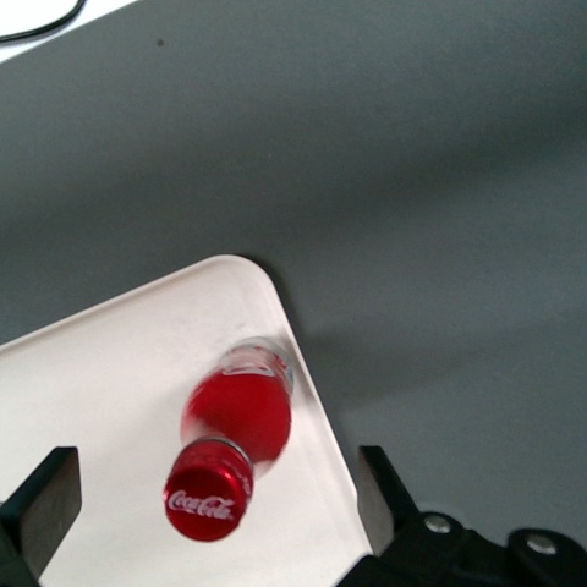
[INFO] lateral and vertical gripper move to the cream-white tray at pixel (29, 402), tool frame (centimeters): left by 14 and down by 5
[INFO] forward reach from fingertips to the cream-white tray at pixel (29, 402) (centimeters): 17
